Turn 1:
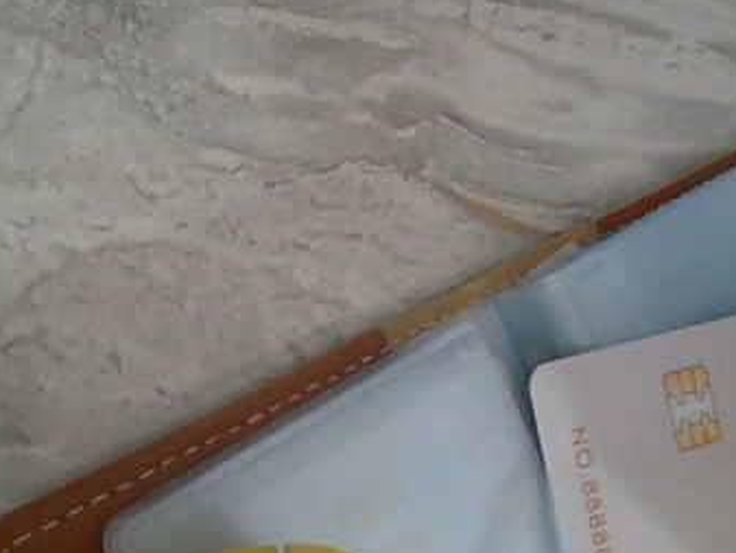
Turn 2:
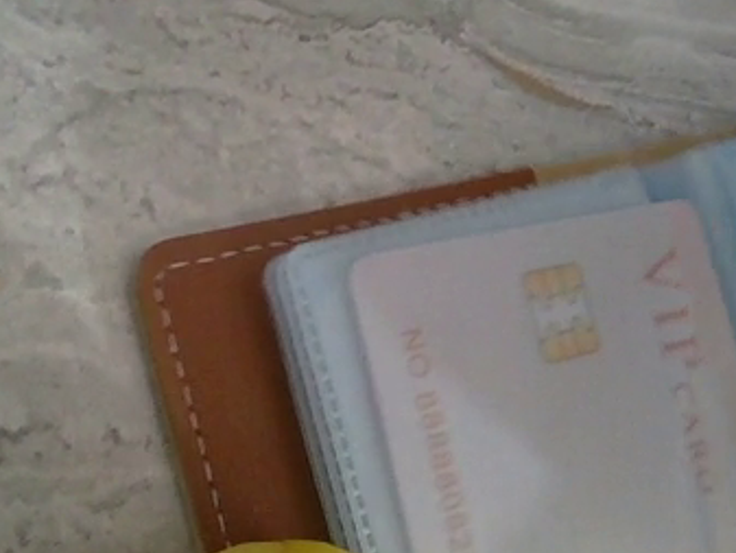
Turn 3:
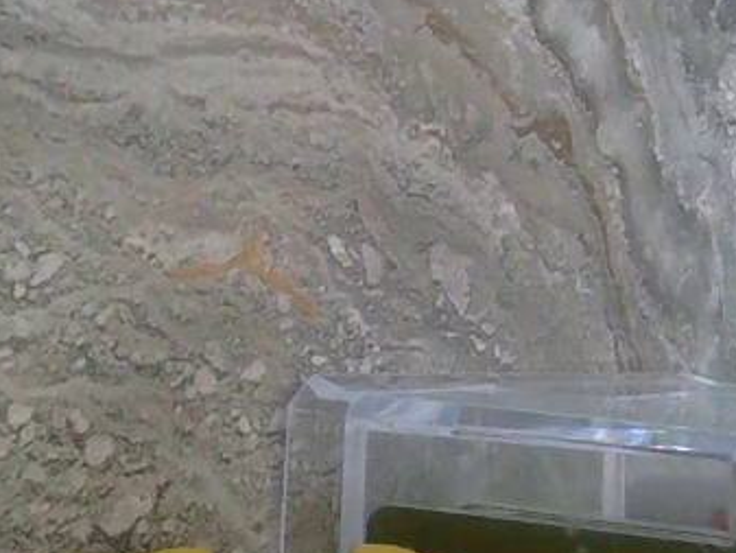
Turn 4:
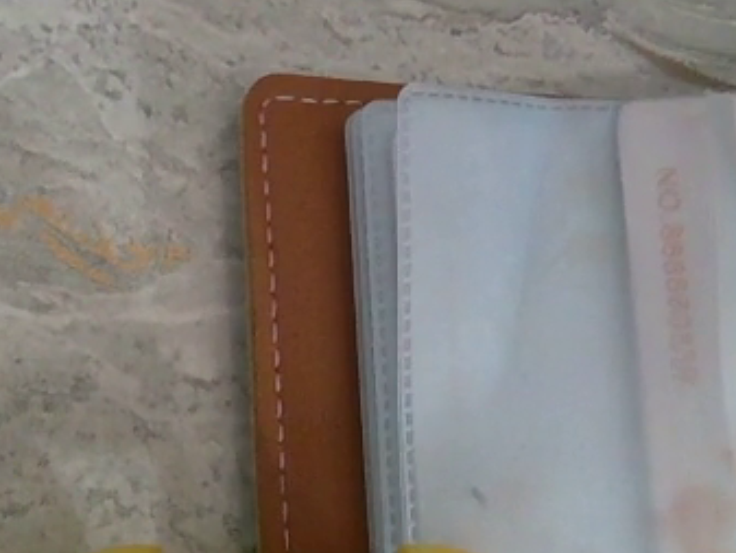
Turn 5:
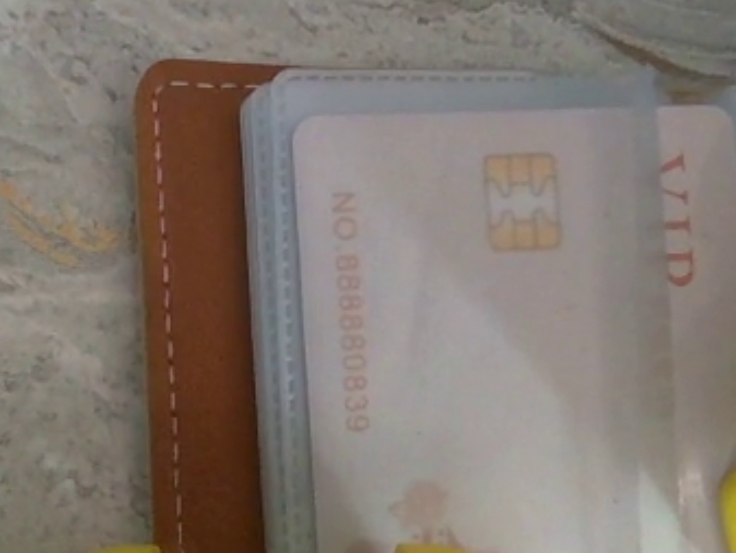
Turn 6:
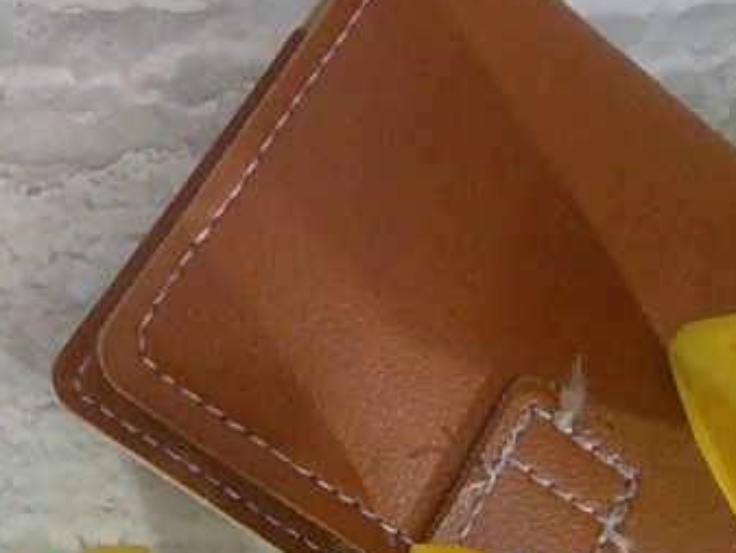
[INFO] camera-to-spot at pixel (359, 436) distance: 93 mm
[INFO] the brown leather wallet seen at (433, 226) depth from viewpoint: 97 mm
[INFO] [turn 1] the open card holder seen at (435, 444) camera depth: 111 mm
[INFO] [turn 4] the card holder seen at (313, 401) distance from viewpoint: 104 mm
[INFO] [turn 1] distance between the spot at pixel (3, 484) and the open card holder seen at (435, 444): 53 mm
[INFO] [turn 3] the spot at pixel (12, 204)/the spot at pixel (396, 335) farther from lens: The spot at pixel (396, 335)
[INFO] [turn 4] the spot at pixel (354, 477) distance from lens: 104 mm
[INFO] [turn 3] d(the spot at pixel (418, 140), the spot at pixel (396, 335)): 27 mm
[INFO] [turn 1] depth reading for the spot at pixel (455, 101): 135 mm
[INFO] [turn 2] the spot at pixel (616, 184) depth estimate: 118 mm
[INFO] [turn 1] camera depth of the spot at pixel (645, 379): 125 mm
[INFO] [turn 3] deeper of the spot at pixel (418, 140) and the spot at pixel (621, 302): The spot at pixel (621, 302)
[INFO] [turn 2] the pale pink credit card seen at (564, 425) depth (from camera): 104 mm
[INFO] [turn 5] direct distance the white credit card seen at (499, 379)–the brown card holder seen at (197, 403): 36 mm
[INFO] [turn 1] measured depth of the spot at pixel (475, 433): 114 mm
